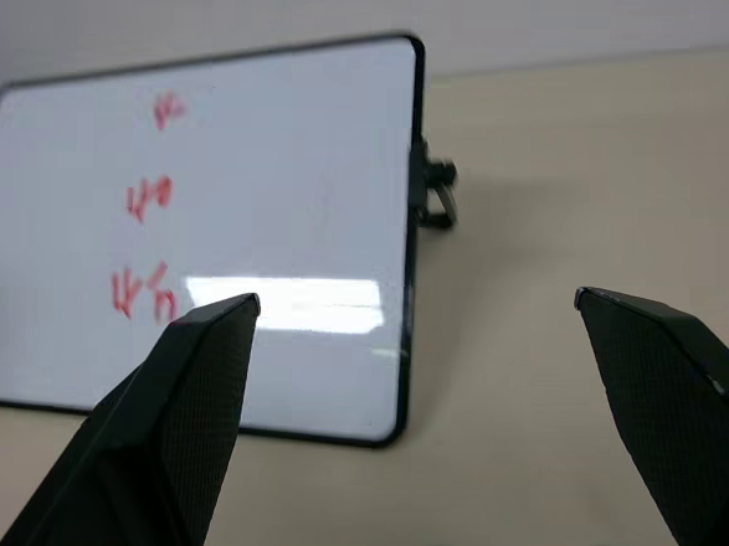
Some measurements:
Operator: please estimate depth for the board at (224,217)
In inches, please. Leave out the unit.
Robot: 9.9
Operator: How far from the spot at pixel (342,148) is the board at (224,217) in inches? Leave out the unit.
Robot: 2.8
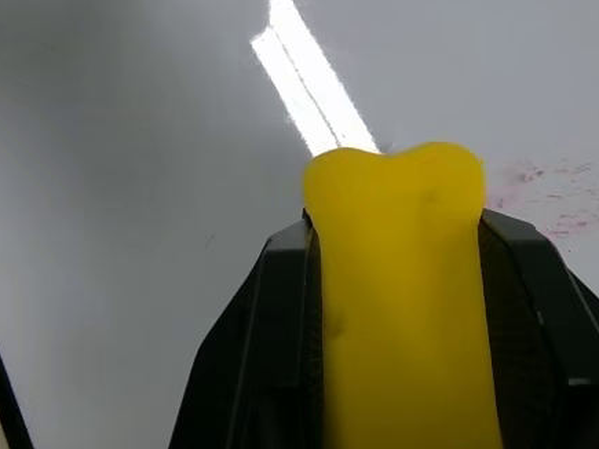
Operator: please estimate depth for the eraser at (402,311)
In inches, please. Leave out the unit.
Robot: 3.4
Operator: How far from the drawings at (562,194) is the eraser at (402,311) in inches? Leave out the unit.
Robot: 3.2
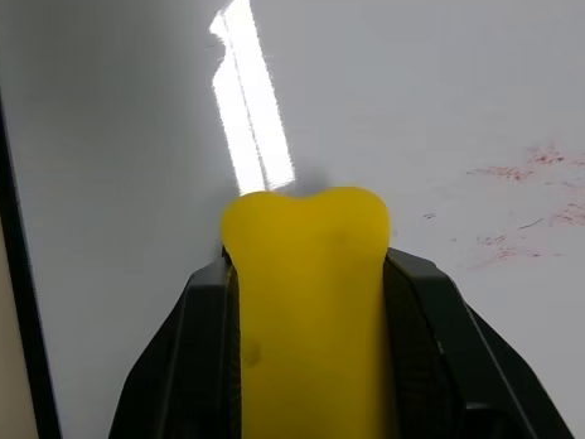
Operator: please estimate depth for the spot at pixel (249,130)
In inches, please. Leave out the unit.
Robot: 4.6
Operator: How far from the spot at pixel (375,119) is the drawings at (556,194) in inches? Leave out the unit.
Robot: 1.9
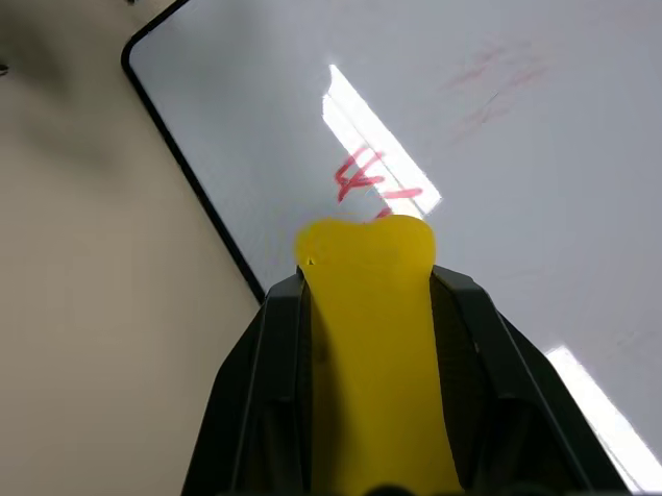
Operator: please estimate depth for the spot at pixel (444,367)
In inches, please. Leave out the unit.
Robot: 3.2
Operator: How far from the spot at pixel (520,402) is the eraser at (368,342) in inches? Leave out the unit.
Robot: 1.3
